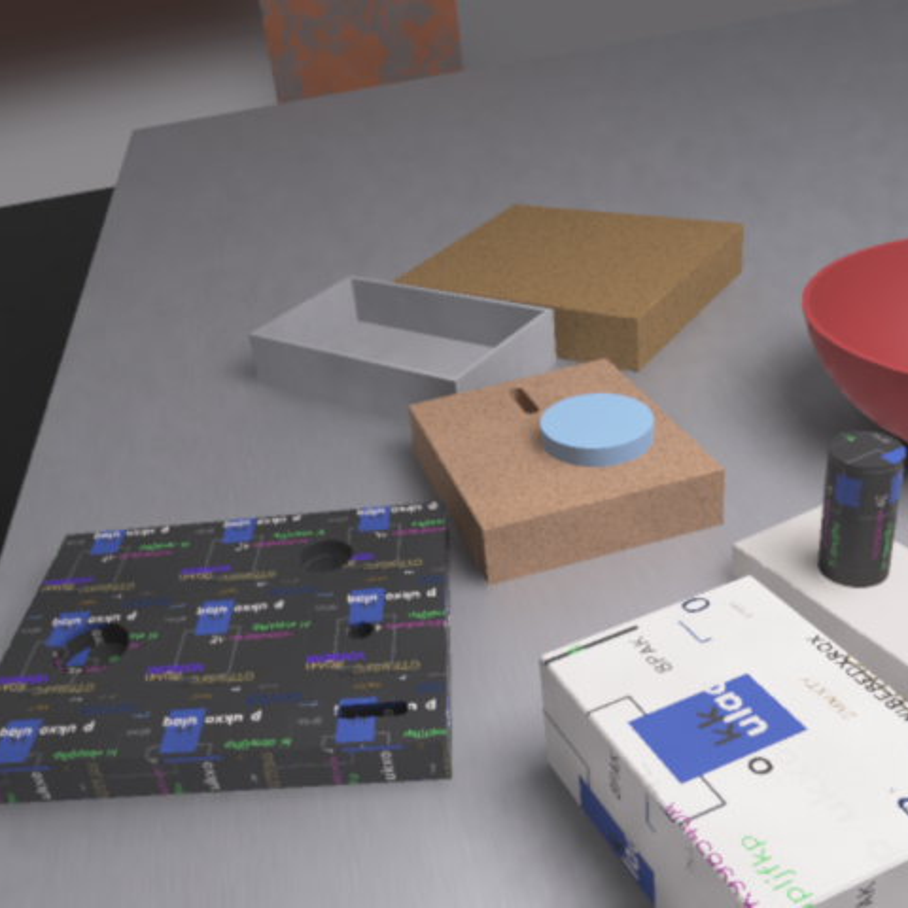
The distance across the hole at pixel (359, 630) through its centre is 0.4 in.
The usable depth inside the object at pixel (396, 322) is 1.1 in.
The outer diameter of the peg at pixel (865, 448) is 0.9 in.
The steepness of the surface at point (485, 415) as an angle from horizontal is 0 deg.
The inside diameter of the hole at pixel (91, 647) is 1.2 in.
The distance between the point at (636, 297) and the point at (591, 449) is 6.5 in.
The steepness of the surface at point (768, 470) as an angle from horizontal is 0 deg.
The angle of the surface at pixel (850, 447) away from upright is 90 deg.
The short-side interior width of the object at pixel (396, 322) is 3.3 in.
